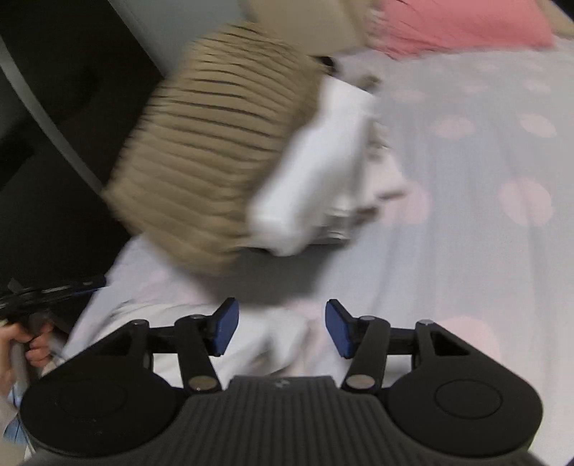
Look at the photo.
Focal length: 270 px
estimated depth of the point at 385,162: 31.2 centimeters
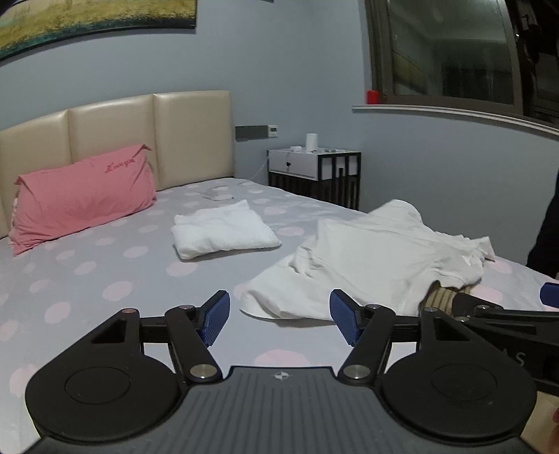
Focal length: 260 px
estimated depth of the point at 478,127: 93.8 centimeters
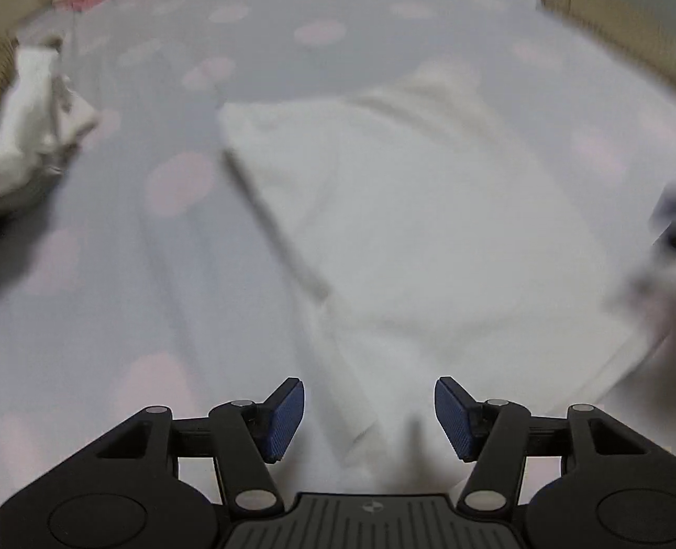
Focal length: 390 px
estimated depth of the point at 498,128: 30.7 centimeters
